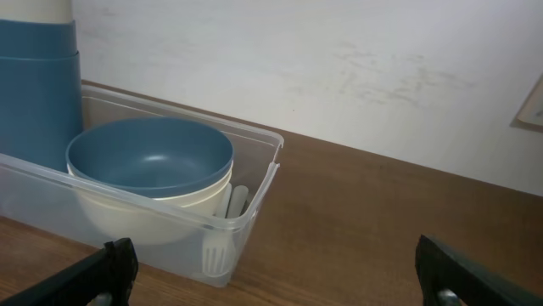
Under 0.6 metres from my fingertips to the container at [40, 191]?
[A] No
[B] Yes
B

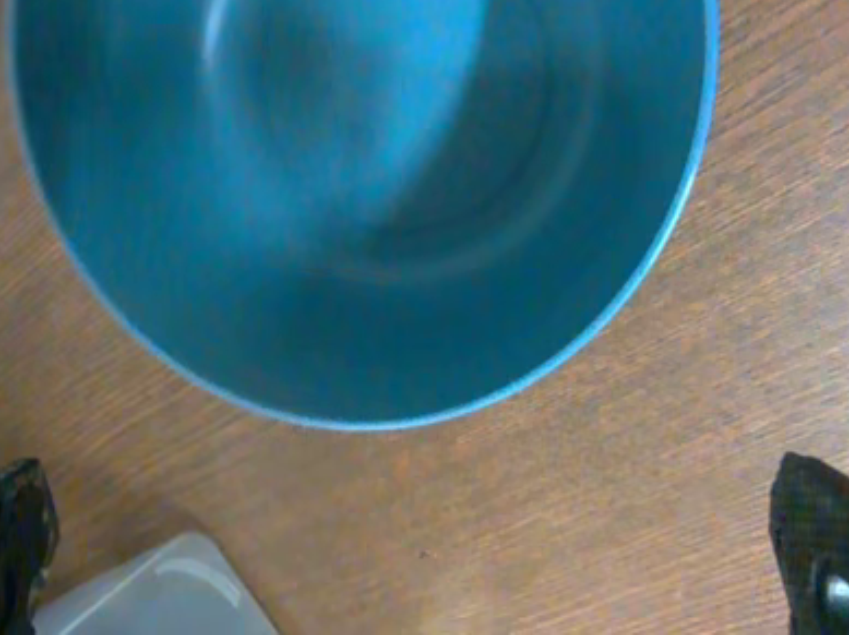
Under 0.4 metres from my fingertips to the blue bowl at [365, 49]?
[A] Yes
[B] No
A

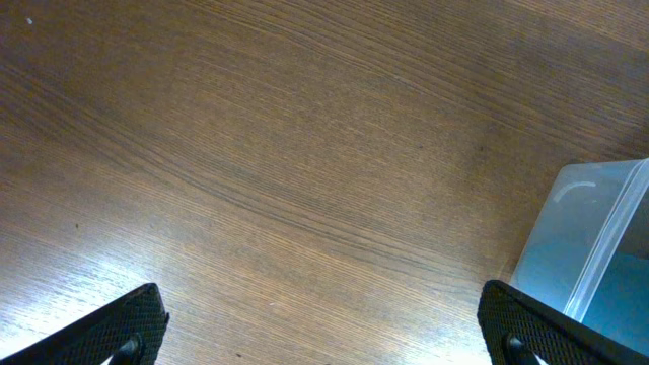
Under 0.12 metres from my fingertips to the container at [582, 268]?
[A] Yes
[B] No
B

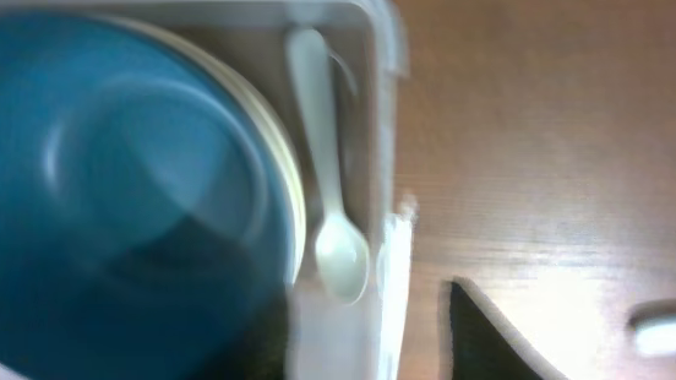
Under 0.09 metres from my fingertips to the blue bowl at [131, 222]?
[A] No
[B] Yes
A

